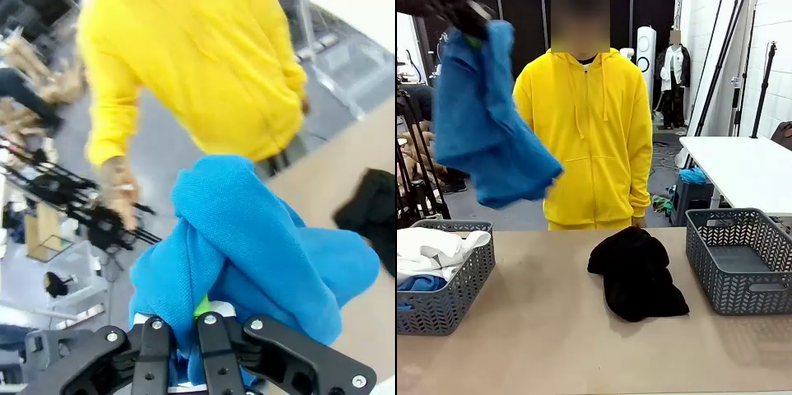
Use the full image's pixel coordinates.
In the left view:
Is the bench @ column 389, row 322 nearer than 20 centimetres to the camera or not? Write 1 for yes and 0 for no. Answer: 0
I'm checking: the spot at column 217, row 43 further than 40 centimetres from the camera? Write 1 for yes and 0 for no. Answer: 1
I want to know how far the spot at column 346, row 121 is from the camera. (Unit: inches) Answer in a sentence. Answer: Seen from the camera, the spot at column 346, row 121 lies at a depth of 67.0 inches.
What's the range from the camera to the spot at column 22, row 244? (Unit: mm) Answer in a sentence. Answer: Along the camera's viewing axis, the spot at column 22, row 244 is 2717 millimetres out.
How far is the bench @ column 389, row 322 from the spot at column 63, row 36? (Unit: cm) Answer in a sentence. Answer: The segment joining the bench @ column 389, row 322 and the spot at column 63, row 36 has a length of 567.8 centimetres.
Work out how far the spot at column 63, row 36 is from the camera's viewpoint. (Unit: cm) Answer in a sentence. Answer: The distance from the camera to the spot at column 63, row 36 is 436.3 centimetres.
